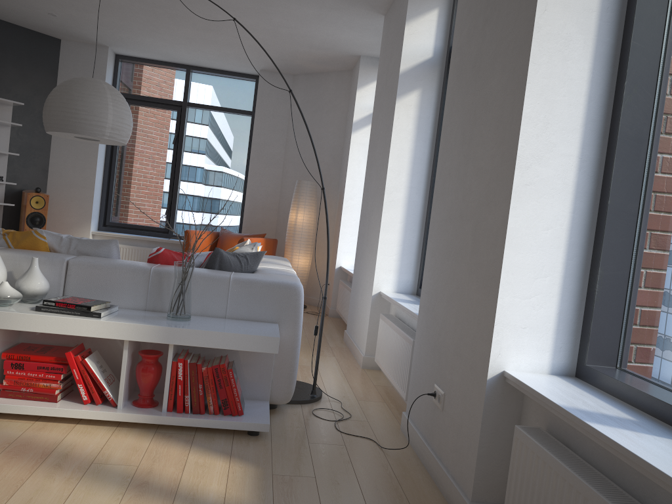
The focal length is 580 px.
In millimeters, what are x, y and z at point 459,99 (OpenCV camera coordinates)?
(601, -745, 2843)

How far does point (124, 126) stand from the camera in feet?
13.6

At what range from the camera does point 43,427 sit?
2.61 m

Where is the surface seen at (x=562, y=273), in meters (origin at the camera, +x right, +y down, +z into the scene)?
(0.84, 0.08, 2.15)

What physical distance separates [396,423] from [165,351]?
132cm

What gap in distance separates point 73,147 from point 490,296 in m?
6.84

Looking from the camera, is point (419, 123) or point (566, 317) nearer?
point (566, 317)

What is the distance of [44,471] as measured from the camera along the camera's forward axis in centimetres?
221

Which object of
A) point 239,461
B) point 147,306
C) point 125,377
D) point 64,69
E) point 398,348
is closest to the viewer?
point 239,461

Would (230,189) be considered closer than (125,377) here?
No

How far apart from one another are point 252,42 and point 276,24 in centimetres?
78

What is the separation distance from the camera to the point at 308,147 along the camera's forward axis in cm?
763

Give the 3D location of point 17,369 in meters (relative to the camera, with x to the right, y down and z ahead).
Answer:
(-1.48, 0.54, 2.70)

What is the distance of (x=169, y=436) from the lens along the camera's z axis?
269 centimetres

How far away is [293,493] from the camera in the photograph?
2.27 meters

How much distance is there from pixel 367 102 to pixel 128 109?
312cm

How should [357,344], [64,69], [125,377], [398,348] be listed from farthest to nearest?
[64,69] > [357,344] > [398,348] > [125,377]

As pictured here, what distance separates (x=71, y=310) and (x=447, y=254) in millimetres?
1770

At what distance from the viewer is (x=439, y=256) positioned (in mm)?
2873

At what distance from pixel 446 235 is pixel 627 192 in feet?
2.89

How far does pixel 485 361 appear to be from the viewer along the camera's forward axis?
85.5 inches

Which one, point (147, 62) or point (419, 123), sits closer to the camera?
point (419, 123)

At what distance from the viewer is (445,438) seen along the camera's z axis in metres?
2.50
